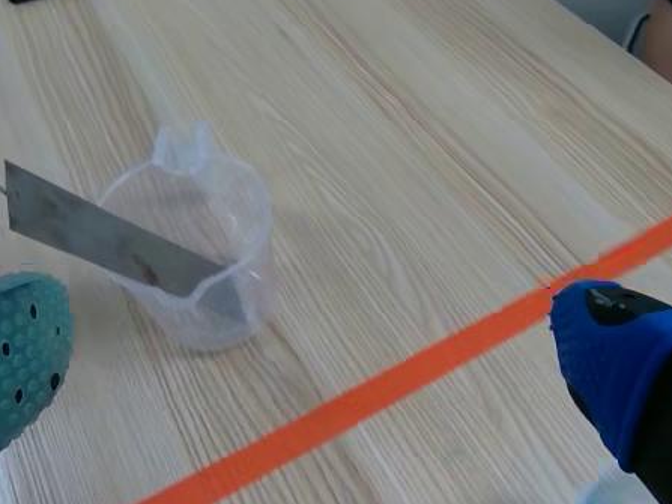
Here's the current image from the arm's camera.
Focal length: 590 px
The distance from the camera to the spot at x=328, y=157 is 45.6 centimeters.
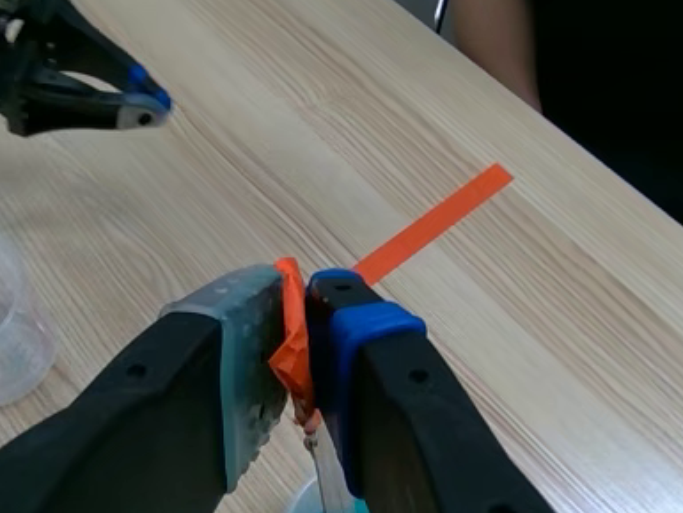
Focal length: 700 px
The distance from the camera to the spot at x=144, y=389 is 8.4 centimeters.
